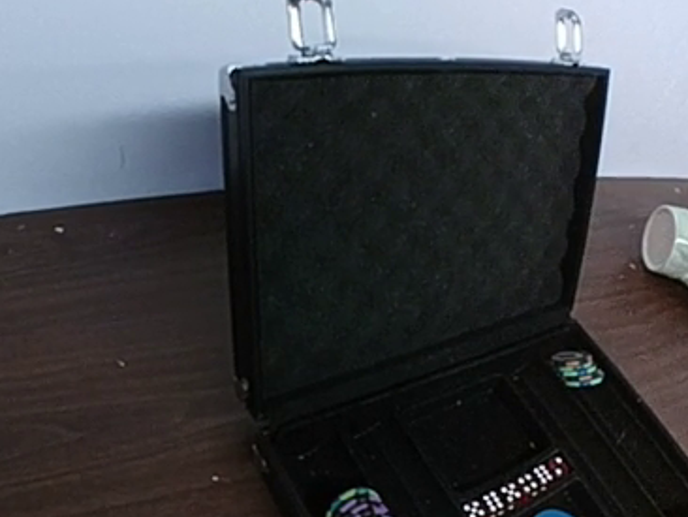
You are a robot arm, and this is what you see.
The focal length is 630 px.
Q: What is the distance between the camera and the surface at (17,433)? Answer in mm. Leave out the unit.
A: 356
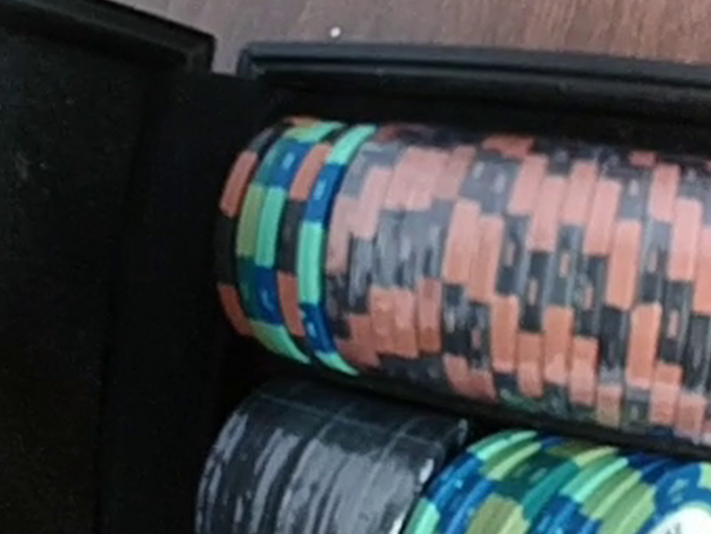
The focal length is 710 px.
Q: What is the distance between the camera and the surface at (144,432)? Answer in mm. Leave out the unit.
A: 120
